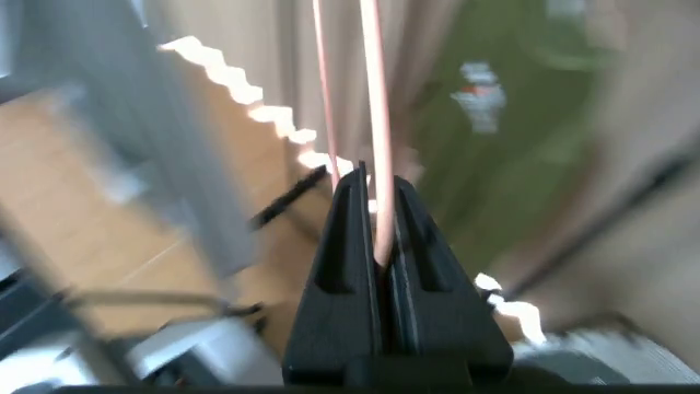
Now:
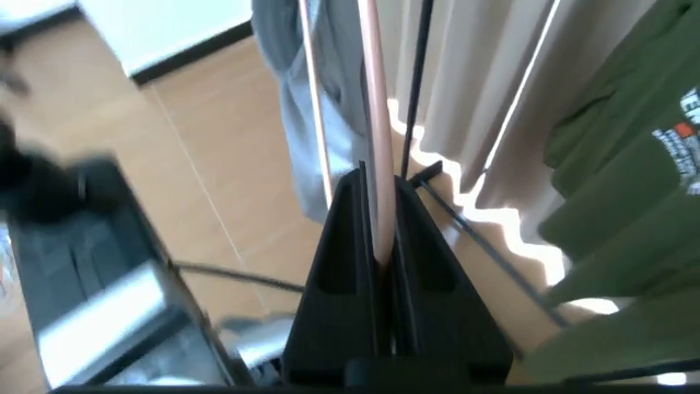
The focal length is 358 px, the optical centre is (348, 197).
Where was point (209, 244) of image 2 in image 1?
[87, 269]
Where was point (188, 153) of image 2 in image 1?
[57, 174]
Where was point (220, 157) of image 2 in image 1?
[97, 175]
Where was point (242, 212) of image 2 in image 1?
[126, 231]
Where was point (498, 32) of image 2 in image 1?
[355, 35]
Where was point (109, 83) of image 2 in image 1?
out of view
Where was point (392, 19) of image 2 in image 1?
[268, 29]
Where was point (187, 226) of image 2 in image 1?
[58, 252]
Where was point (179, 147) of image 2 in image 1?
[45, 168]
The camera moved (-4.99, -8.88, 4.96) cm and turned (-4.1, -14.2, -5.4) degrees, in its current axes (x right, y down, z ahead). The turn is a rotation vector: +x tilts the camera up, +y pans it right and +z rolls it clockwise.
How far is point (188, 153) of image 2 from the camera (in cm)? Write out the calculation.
Same point in image 1: (57, 174)
Lens distortion: small
With the camera's turn undone = (57, 174) rotated by (4.1, 14.2, 5.4) degrees = (184, 133)
Disparity in y = 133 - 153 = -20 px
Pixels from centre = 133 - 197 = -64 px
Depth = (focal length · move down - pixels from centre · move ahead) / disparity = (358 · (-8.88) - (-64) · 4.96) / (-20) = (-3179.04 - (-317.44)) / (-20) = -2861.6 / (-20) = 143.1 cm
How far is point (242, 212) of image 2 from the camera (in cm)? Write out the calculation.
Same point in image 1: (126, 231)
Lens distortion: small
With the camera's turn undone = (126, 231) rotated by (4.1, 14.2, 5.4) degrees = (234, 188)
Disparity in y = 188 - 212 = -24 px
Pixels from centre = 188 - 197 = -9 px
Depth = (focal length · move down - pixels from centre · move ahead) / disparity = (358 · (-8.88) - (-9) · 4.96) / (-24) = (-3179.04 - (-44.64)) / (-24) = -3134.4 / (-24) = 130.6 cm
